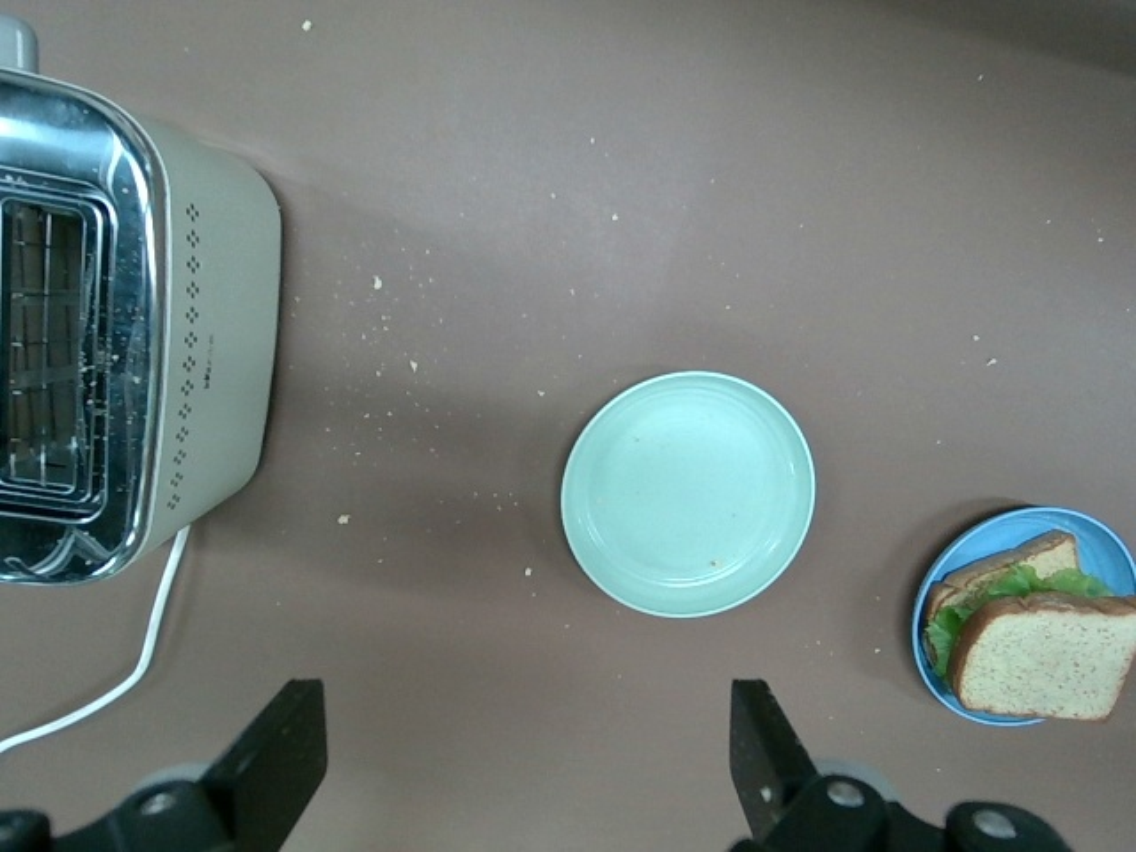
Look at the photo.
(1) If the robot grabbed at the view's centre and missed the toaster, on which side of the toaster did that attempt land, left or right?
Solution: right
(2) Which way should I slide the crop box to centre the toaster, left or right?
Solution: left
